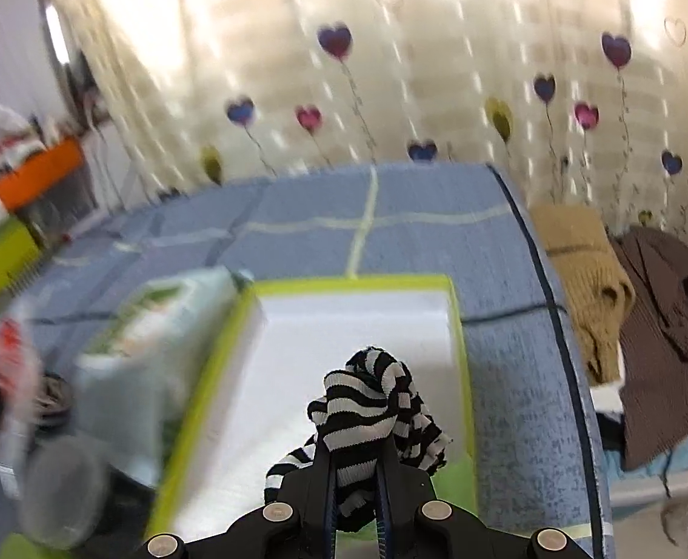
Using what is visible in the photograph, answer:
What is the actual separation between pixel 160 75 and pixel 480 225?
56.9cm

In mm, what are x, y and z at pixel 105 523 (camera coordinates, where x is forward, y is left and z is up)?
(145, 138, -130)

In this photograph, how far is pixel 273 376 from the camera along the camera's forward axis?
9.78 inches

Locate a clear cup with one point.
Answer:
(61, 494)

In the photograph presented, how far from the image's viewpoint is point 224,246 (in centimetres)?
42.3

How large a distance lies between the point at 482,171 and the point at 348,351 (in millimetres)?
341

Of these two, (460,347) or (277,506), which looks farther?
(460,347)

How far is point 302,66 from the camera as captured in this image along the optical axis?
0.532 metres

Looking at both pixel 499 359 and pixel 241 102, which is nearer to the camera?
pixel 499 359

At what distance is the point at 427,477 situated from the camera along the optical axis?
8.6 cm

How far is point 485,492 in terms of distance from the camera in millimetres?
160

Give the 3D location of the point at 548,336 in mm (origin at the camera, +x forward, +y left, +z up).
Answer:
(221, -137, -34)

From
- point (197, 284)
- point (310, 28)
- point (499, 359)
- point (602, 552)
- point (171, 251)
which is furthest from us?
point (310, 28)

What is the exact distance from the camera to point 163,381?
0.184 m

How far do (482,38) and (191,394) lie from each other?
57.4 centimetres

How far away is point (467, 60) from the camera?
1.565 feet

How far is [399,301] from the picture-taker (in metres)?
0.271

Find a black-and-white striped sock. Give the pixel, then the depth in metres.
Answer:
(370, 409), 0.104 metres

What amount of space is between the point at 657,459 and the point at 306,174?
28.26 inches
